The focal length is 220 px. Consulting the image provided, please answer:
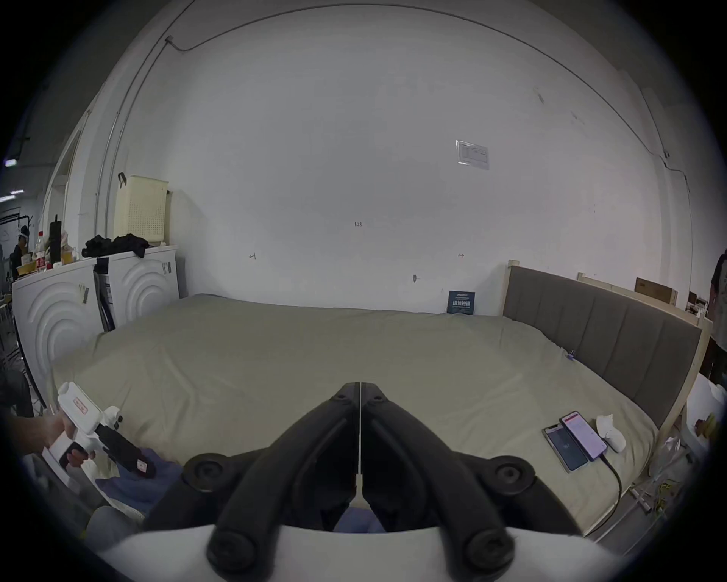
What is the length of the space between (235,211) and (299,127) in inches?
25.94

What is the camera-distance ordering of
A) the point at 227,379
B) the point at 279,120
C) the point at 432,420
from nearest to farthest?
the point at 432,420, the point at 227,379, the point at 279,120

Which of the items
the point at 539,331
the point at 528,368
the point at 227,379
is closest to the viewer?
the point at 227,379

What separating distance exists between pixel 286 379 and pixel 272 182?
1114 millimetres

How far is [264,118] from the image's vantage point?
1003mm

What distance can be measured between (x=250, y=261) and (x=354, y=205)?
0.72 metres

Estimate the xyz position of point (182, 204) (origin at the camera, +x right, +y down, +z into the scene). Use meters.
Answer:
(-1.326, -0.641, 1.124)

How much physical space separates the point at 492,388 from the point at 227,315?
110.9cm

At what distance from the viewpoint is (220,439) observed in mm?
289

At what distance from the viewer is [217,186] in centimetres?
110.6

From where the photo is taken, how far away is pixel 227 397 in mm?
407

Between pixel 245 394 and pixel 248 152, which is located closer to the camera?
pixel 245 394

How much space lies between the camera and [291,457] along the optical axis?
50 mm

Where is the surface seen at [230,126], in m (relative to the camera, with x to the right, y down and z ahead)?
(-0.918, -1.140, 1.007)

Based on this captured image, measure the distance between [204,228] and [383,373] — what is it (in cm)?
144.1

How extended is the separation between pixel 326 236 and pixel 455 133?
1025 mm

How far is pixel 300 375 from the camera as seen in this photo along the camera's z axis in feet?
1.79

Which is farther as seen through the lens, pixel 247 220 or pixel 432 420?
pixel 247 220

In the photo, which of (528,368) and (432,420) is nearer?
(432,420)

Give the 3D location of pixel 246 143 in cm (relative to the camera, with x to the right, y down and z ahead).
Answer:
(-75.7, -95.6, 104.5)

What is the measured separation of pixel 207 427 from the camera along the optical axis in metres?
0.30

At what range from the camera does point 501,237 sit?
113.9 cm

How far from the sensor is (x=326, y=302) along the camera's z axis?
124.3cm
